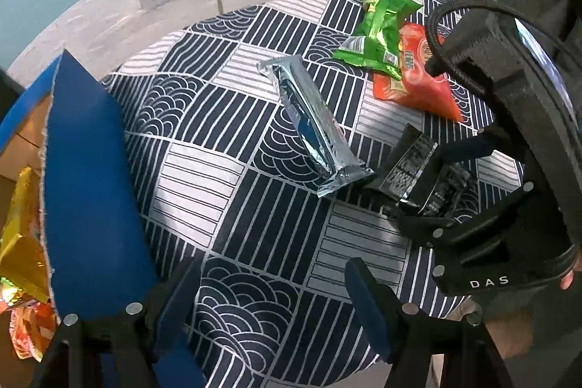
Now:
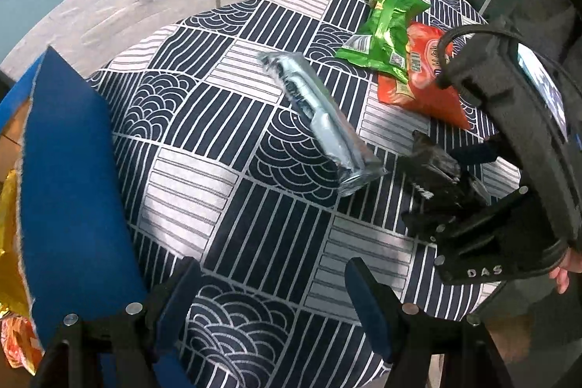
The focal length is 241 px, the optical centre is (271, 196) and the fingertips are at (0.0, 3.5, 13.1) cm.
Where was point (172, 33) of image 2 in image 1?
[180, 39]
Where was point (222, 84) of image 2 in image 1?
[227, 85]
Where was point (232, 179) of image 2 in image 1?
[239, 170]
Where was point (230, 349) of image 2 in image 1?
[237, 329]
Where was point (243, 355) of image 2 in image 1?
[249, 335]
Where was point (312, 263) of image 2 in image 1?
[314, 246]
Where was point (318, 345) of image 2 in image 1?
[321, 326]
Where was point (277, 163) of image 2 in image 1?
[280, 155]
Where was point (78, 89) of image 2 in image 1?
[92, 90]
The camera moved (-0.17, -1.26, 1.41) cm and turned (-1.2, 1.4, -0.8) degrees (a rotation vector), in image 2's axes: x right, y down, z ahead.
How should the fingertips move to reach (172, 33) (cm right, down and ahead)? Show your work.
In image 1: (180, 39)
Lens distortion: too large to triangulate
Depth ≈ 20.9 cm
Right of the camera ≈ -11.1 cm
Down from the camera ≈ -18.3 cm
From the fingertips = (right, down, depth) − fingertips = (-11.1, -18.3, 20.9) − (0.0, 3.5, 13.1) = (-11.1, -21.8, 7.8) cm
Between the fingers? no
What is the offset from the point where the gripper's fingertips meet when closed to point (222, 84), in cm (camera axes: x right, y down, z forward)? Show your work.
In image 1: (227, 85)
Lens distortion: too large to triangulate
Depth ≈ 19.8 cm
Right of the camera ≈ -4.4 cm
Down from the camera ≈ -10.1 cm
From the fingertips = (right, down, depth) − fingertips = (-4.4, -10.1, 19.8) − (0.0, 3.5, 13.1) = (-4.4, -13.6, 6.7) cm
Between the fingers? no
